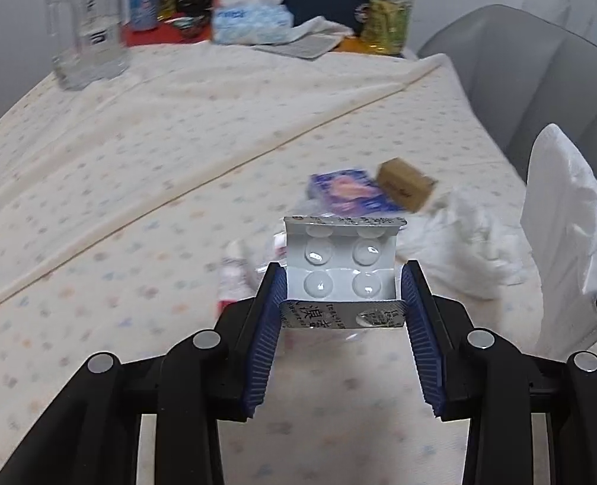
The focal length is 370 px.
> Calculate the distance from the blue-pink packet @ <350, 192> to the empty silver pill blister pack @ <341, 270>. Give it in cm.
16.8 cm
> More than 60 cm between the camera and the small brown box @ <402, 185>? Write 1 for yes and 0 for no.
0
> Which of the blue-pink packet @ <350, 192> and the tissue pack @ <250, 17> is the camera farther from?
The tissue pack
> What distance is the pale dotted cloth @ <104, 215> from the camera at (cm)?
26.0 cm
> What is the distance between the camera and the spot at <89, 16> (cm)?
36.5 cm
> Checking: how far is the empty silver pill blister pack @ <341, 270> from my camera right now (cm)?
13.0 cm
